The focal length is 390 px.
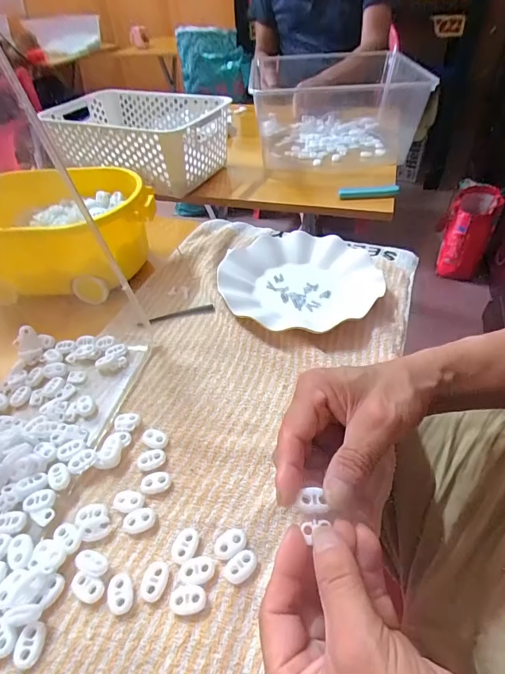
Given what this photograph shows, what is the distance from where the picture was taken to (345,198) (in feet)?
2.127

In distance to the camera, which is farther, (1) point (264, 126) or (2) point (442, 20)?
(2) point (442, 20)

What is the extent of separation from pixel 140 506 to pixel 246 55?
1.612m

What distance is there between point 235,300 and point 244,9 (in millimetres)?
1370

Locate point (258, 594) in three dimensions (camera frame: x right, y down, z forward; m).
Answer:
(0.004, 0.164, 0.248)

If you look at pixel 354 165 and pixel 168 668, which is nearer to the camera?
pixel 168 668

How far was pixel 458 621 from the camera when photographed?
1.006 ft

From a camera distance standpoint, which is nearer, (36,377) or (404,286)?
(36,377)

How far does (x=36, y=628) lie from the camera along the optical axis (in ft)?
0.777

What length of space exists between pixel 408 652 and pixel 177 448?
21.0 cm

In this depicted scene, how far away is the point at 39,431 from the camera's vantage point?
326mm

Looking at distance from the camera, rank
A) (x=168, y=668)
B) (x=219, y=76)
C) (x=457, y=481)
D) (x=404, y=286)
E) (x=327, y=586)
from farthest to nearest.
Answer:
1. (x=219, y=76)
2. (x=404, y=286)
3. (x=457, y=481)
4. (x=168, y=668)
5. (x=327, y=586)

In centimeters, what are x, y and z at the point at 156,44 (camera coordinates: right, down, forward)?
(-44.7, -136.8, 182.6)

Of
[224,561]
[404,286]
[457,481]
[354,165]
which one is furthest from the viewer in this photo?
[354,165]

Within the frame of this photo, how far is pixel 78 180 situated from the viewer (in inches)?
20.49

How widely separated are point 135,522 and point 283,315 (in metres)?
0.249

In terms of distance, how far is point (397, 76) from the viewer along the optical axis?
832 millimetres

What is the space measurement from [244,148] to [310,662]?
3.056ft

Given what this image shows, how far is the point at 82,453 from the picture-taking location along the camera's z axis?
310 millimetres

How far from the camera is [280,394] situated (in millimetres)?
358

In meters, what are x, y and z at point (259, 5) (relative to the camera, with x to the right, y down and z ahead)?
(0.022, -1.022, 1.205)

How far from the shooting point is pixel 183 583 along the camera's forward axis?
25.1cm

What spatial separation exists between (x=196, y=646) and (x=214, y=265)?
384mm
